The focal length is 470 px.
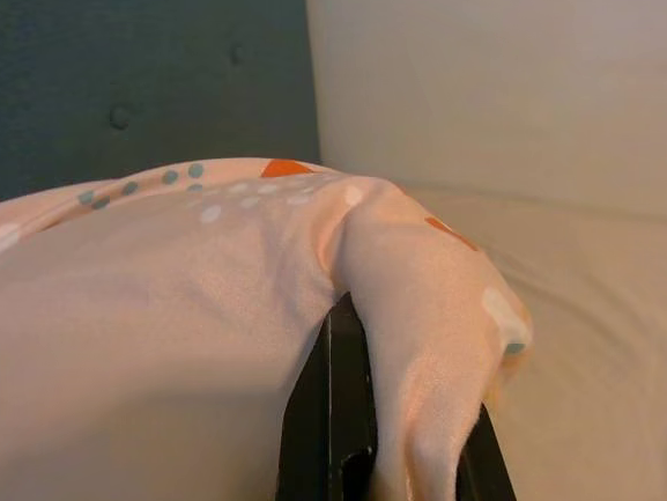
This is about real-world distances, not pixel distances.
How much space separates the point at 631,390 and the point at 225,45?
25.84 inches

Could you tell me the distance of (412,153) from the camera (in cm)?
86.2

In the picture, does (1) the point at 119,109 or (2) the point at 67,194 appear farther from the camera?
(1) the point at 119,109

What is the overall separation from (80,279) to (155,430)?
0.049m

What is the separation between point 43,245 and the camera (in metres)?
0.141

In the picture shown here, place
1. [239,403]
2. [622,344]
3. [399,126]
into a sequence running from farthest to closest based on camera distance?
[399,126], [622,344], [239,403]

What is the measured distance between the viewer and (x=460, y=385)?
70 millimetres

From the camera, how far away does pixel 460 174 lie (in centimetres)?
85.8

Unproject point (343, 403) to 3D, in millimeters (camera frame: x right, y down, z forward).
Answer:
(2, 23, 71)

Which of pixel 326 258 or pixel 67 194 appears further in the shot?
pixel 67 194

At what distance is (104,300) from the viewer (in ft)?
0.380

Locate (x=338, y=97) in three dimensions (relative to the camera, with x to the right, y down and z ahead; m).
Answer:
(0.008, -0.278, 0.848)

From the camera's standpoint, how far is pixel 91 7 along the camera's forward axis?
0.429m

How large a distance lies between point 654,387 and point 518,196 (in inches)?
16.22

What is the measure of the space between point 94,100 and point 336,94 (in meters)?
0.480

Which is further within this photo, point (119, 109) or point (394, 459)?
point (119, 109)

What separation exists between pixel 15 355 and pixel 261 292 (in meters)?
0.059

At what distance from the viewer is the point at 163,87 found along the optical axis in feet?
1.753

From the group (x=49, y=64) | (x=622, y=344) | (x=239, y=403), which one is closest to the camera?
(x=239, y=403)

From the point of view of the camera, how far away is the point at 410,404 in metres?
0.068

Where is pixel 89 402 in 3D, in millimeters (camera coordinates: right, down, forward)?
(-53, 33, 101)

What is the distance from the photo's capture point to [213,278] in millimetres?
118

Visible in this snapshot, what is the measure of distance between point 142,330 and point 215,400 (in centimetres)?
2.7
